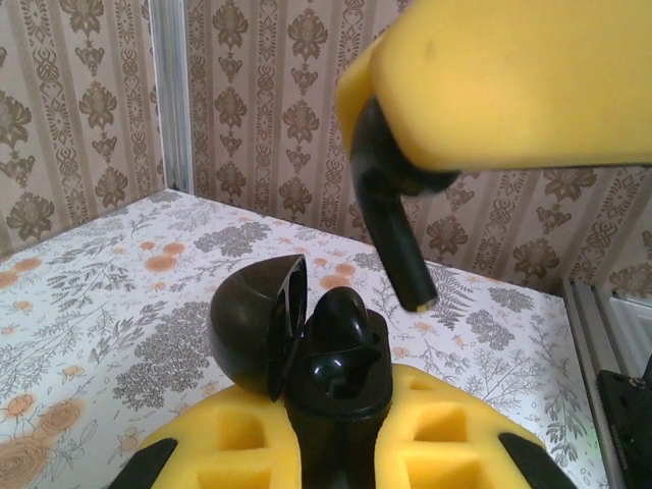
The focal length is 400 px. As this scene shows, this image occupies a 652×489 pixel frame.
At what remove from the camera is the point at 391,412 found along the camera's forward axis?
68 millimetres

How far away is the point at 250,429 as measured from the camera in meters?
0.068

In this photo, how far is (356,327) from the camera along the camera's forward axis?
8.8 centimetres

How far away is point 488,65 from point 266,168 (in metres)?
0.727

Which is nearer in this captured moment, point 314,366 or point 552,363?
point 314,366

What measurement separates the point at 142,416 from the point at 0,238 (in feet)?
1.265

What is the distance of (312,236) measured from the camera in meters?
0.652

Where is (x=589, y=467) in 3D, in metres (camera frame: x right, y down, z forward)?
(0.224, 0.192, 0.339)

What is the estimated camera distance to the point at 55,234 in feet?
2.001

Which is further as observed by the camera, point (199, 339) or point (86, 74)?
point (86, 74)

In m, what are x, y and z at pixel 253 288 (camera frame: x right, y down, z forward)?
(-0.014, 0.008, 0.075)

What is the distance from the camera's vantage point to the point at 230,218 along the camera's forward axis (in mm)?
680

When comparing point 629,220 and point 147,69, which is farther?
point 147,69

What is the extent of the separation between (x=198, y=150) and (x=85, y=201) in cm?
23.0

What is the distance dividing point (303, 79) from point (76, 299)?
45.7cm

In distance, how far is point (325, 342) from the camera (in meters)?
0.086

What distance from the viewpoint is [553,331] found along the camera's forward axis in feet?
1.639

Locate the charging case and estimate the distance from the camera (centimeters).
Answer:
(341,382), 8.1 centimeters
